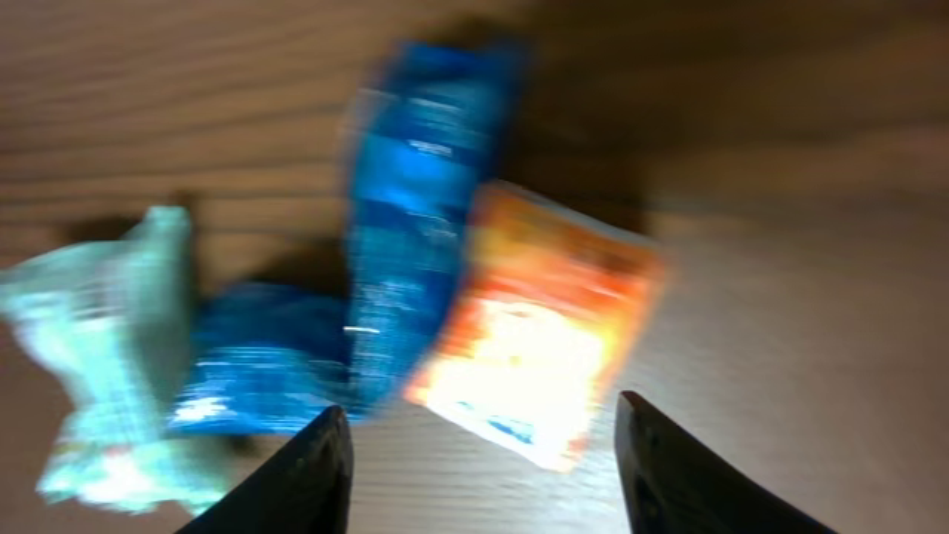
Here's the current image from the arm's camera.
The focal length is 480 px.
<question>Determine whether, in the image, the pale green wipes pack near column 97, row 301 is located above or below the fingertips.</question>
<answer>above</answer>
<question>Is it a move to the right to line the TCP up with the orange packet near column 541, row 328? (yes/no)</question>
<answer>yes</answer>
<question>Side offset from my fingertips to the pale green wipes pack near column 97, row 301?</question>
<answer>left by 133 millimetres</answer>
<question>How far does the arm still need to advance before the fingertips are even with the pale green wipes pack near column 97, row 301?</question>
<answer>76 millimetres</answer>
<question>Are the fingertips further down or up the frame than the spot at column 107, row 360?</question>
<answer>down</answer>
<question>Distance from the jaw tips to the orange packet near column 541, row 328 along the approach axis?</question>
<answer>41 millimetres</answer>
